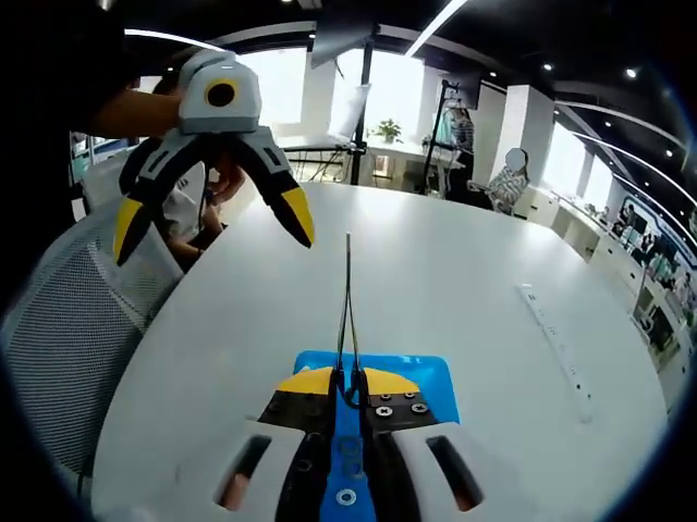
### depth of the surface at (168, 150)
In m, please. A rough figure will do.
0.13 metres

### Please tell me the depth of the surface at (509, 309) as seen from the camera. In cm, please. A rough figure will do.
31 centimetres

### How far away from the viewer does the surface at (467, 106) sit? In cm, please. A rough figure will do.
127 centimetres

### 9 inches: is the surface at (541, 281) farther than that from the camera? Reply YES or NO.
YES

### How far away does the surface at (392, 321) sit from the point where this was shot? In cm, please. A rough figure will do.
27 centimetres

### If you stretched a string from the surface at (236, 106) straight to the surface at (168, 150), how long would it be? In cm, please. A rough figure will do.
7 centimetres

